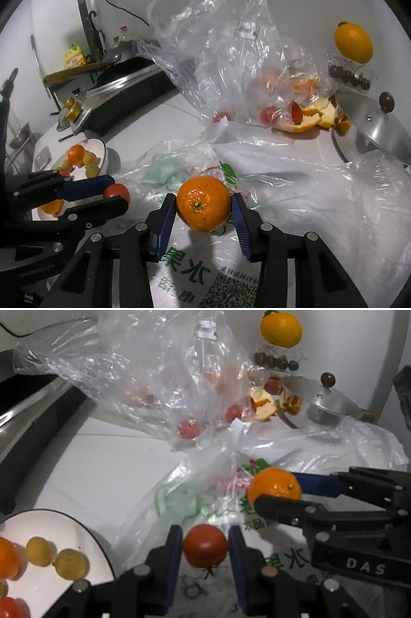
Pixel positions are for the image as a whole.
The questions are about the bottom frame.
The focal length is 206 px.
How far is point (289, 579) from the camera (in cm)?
7.0
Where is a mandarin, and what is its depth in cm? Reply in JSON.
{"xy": [272, 482], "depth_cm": 15.5}
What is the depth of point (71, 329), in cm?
24.9
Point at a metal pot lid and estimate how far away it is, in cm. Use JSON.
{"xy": [329, 405], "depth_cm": 27.2}
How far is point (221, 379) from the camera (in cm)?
25.0
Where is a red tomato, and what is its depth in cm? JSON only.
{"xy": [205, 548], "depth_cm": 11.1}
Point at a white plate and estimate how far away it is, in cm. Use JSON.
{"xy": [46, 586], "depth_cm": 11.8}
